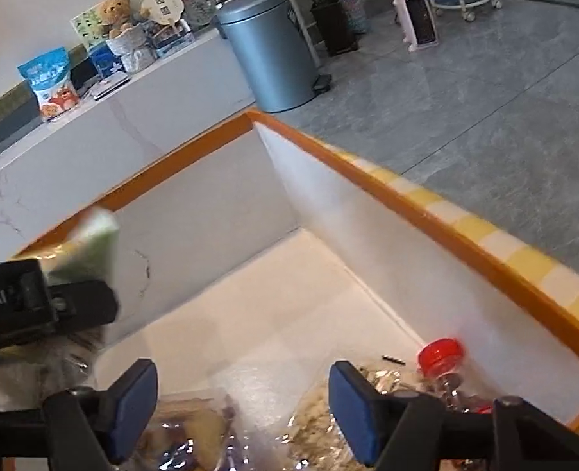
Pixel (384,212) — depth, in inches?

9.2

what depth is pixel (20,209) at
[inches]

58.5

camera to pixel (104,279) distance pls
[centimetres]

17.8

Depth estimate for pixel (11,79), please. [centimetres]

151.3

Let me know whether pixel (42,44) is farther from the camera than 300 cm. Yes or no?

no

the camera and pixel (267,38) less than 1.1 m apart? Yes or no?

no

